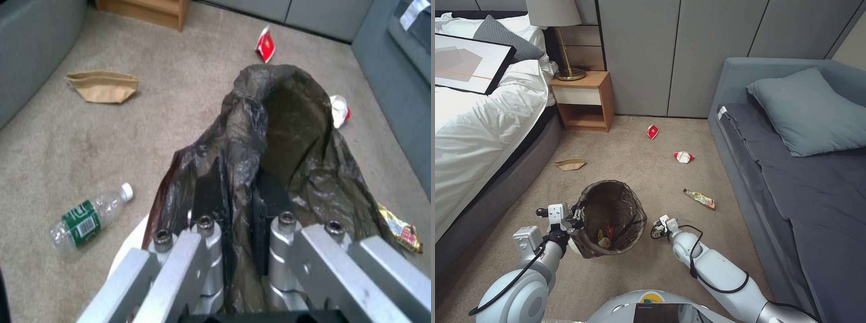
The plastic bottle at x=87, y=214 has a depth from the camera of 469 millimetres.
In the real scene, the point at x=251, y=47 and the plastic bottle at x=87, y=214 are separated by 947 millimetres, point to point.
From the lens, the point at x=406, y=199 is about 749 millimetres away.
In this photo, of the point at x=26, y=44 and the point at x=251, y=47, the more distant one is the point at x=251, y=47.
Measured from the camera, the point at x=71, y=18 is 785 millimetres away.
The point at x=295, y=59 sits 1120 millimetres from the camera.
